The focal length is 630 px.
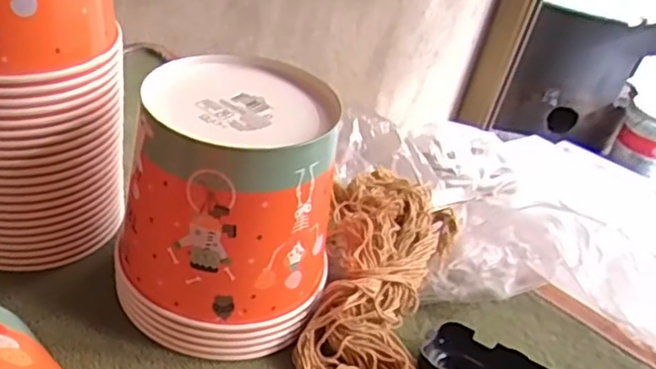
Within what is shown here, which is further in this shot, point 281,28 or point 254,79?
point 281,28

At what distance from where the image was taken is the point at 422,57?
1.504 metres

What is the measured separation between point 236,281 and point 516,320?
0.249 metres

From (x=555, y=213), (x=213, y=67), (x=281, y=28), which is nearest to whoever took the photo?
(x=213, y=67)

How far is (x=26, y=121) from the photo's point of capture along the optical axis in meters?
0.409

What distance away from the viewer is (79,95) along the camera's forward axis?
1.397 ft

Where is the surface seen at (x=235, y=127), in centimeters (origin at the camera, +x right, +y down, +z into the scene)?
(-6.0, -3.6, 40.6)

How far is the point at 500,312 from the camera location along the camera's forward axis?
0.539 m

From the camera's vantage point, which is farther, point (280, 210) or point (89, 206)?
point (89, 206)

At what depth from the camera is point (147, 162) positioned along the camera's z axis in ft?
1.286

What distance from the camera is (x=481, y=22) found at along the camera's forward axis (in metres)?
1.606

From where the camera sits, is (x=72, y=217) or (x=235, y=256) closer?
(x=235, y=256)

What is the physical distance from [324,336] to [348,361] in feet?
0.080

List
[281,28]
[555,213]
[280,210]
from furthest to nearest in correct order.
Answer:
[281,28], [555,213], [280,210]

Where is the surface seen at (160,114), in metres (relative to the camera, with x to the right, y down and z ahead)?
(-0.102, -0.043, 0.377)

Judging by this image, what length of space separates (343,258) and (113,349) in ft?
0.619

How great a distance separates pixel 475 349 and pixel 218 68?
0.276 m

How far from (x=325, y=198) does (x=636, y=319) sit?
283 mm

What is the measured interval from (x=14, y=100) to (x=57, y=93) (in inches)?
1.15

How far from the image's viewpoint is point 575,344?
1.742ft

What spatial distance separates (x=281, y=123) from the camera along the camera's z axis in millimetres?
416

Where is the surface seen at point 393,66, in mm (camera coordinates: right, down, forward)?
(127, -245, 1429)

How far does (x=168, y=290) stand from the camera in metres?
0.417
